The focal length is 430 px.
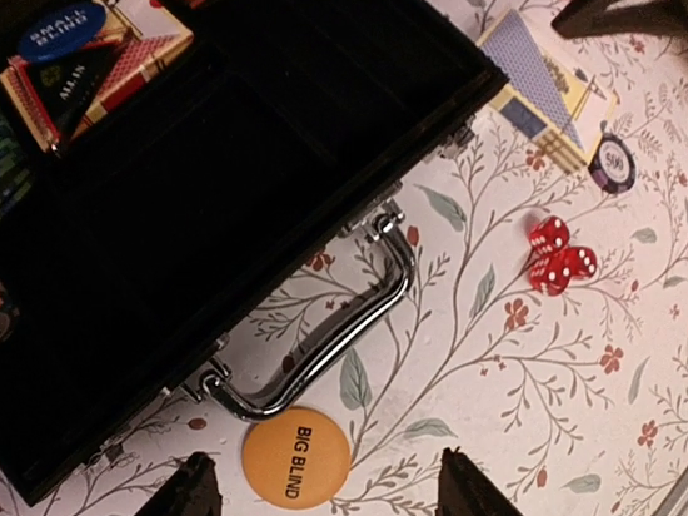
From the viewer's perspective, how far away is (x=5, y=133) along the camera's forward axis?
14.8 centimetres

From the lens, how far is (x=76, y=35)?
0.504ft

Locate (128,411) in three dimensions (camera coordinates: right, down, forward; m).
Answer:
(-0.079, 0.057, 0.137)

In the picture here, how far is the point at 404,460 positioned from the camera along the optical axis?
18.3 cm

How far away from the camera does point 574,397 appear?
0.660ft

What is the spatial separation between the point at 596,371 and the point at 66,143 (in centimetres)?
29.2

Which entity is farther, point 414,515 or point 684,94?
point 684,94

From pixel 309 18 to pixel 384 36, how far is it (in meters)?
0.040

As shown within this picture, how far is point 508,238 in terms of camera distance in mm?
210

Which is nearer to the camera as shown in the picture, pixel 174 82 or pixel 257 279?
pixel 257 279

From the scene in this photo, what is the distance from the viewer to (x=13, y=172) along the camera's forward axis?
143 mm

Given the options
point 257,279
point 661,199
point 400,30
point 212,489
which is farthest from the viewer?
point 661,199

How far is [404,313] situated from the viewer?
7.67 inches

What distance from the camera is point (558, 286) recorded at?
0.194 metres

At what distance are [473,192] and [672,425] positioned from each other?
8.18 inches

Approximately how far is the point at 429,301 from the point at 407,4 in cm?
15.1

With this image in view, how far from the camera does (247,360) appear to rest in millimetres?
181

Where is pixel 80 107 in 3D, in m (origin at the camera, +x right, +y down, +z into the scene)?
(-0.118, -0.068, 0.158)

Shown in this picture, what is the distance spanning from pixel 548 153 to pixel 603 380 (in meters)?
0.133

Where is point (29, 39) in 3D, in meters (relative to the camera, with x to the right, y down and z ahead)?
(-0.153, -0.108, 0.150)

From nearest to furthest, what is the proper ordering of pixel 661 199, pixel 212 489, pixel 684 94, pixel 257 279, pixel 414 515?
pixel 212 489 < pixel 257 279 < pixel 414 515 < pixel 661 199 < pixel 684 94

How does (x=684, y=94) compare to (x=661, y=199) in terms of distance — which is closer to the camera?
(x=661, y=199)
